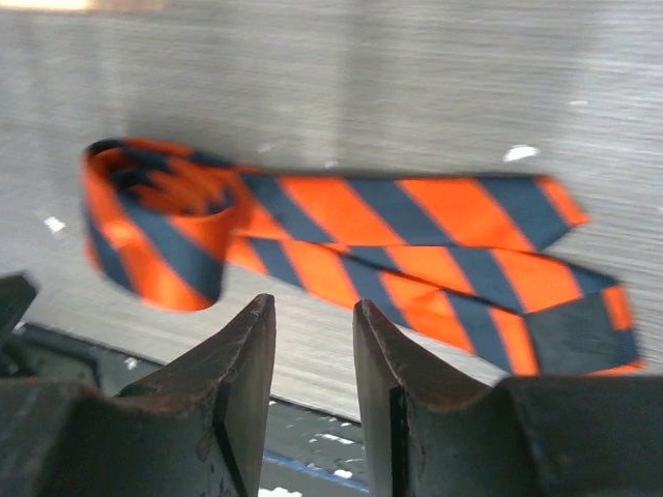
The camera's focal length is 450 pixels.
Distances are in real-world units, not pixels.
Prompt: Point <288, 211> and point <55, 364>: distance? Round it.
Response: 27 cm.

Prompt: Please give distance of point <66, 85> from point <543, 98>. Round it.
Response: 23 cm.

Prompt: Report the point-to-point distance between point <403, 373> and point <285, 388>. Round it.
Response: 23 cm.

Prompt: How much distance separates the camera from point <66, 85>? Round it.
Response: 23 cm.

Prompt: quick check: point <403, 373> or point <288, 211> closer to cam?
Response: Point <403, 373>.

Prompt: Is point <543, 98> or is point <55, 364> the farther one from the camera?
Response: Point <55, 364>.

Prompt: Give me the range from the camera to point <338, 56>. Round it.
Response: 19 cm.

